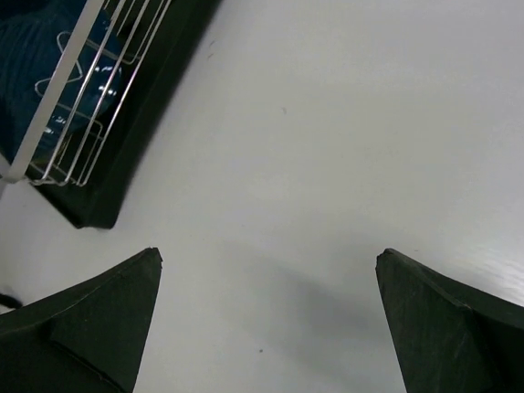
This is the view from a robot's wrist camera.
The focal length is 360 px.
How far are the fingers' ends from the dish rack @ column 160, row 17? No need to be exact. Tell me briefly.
My estimate: 392 mm.
